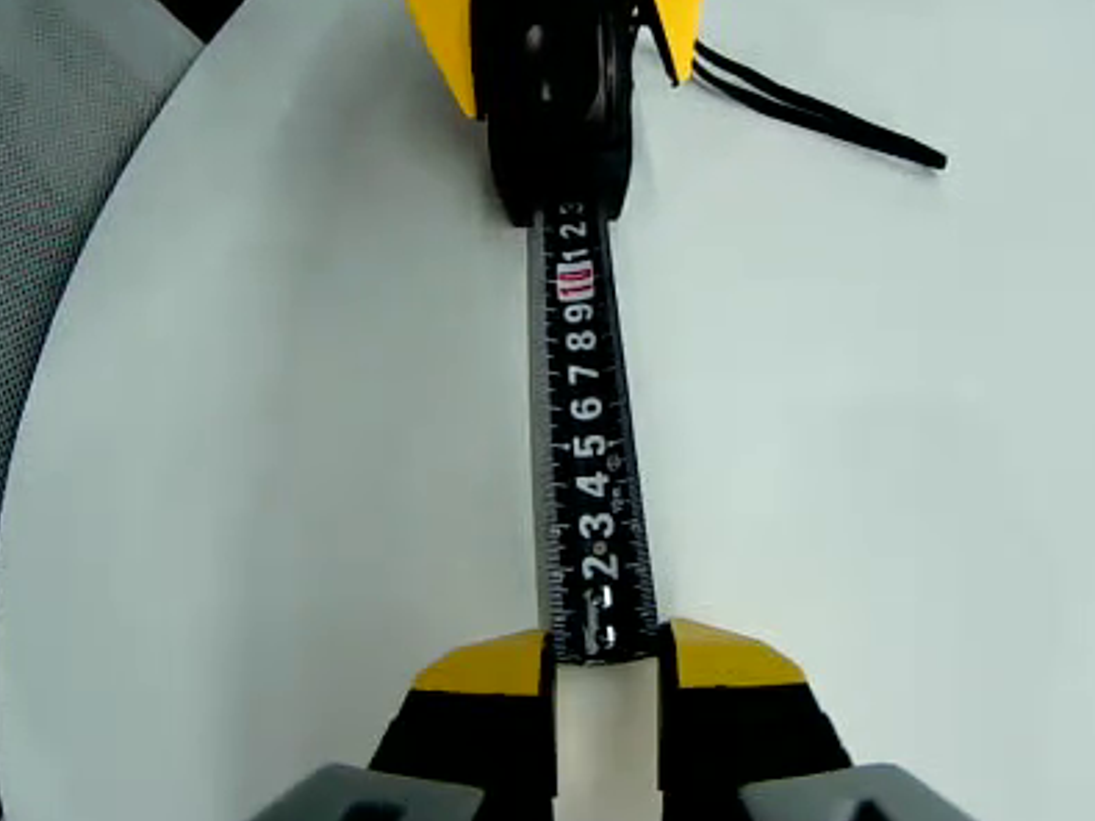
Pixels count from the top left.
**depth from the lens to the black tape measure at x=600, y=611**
11.6 cm

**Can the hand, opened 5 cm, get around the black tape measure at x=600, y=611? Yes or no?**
yes

